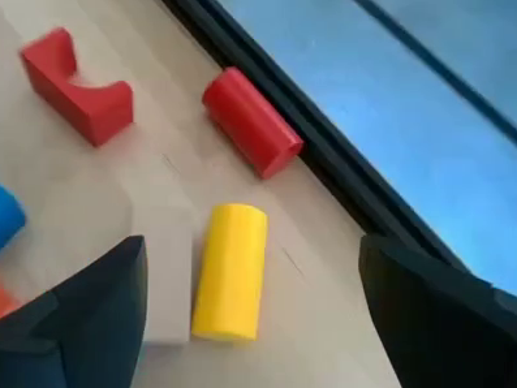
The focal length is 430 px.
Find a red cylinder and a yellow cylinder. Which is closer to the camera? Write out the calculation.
Red cylinder: at (250, 121), depth ≈ 23.5 cm
Yellow cylinder: at (229, 272), depth ≈ 19.2 cm
Compare the depths: 19.2 < 23.5
Closer to the camera: yellow cylinder
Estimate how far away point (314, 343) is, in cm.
21.1
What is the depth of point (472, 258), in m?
1.234
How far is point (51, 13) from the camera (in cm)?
28.4
